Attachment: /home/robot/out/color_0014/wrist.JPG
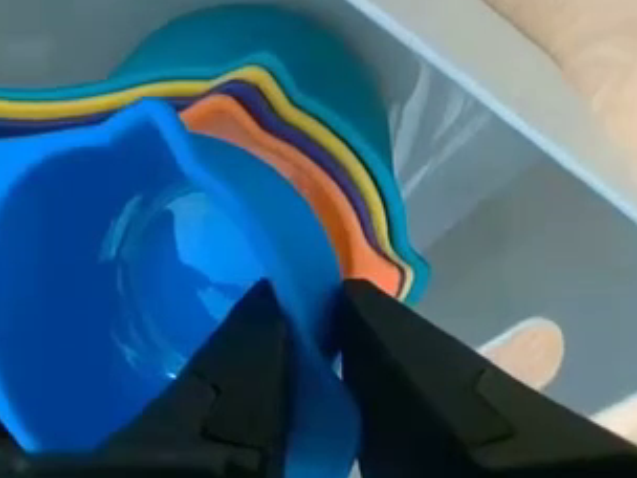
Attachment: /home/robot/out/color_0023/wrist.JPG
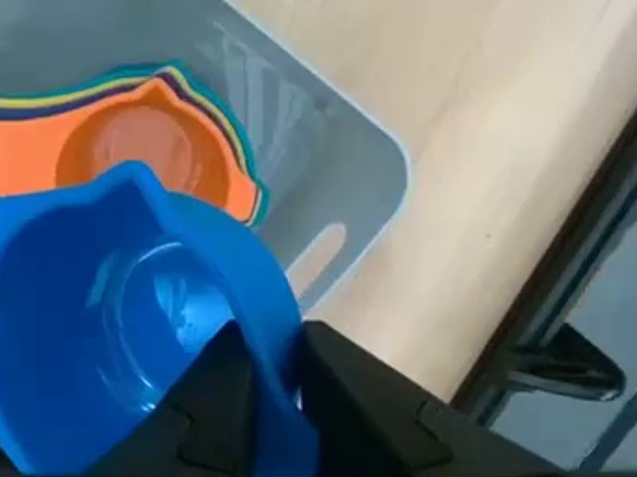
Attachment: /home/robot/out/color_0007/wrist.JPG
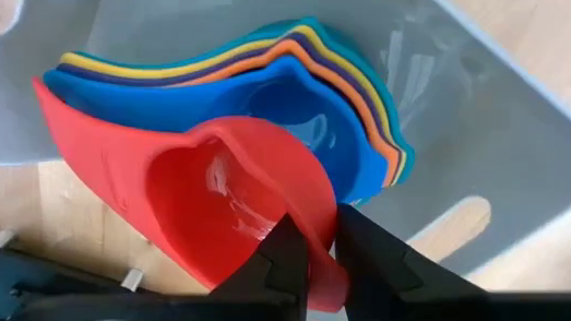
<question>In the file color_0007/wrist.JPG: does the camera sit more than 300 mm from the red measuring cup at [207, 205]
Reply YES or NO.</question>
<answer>NO.</answer>
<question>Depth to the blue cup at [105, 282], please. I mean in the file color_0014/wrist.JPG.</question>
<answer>The blue cup at [105, 282] sits about 135 mm away.</answer>
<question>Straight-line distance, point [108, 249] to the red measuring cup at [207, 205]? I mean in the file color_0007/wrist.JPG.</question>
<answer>About 185 mm apart.</answer>
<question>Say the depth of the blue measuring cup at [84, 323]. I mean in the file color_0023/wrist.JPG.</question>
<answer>It's 129 mm away.</answer>
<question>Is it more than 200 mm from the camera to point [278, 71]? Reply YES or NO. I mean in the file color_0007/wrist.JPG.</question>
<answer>NO.</answer>
